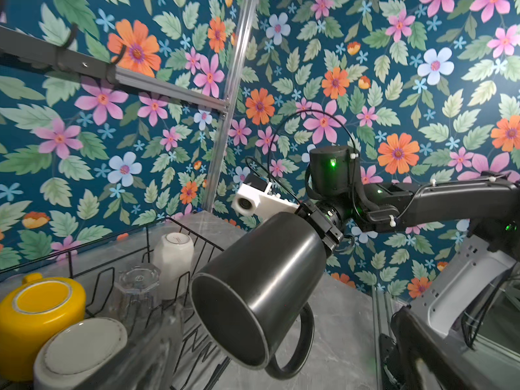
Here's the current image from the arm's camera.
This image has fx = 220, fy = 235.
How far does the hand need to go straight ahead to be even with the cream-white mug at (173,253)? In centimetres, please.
27.8 centimetres
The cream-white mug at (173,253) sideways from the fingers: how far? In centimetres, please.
left: 22.4 centimetres
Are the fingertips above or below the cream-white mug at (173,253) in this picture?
below
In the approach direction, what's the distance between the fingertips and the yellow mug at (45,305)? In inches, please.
5.1 inches
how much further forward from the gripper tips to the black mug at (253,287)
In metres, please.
0.047 metres
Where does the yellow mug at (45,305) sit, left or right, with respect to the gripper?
left
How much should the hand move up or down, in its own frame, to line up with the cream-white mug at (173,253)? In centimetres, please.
down: 19.7 centimetres
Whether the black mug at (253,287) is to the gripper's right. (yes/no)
no
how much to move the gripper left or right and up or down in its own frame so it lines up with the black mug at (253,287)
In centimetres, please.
left: 2.4 centimetres / down: 3.2 centimetres
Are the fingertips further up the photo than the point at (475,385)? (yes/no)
yes
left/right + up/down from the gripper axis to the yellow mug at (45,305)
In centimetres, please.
left: 30.5 centimetres / down: 14.9 centimetres
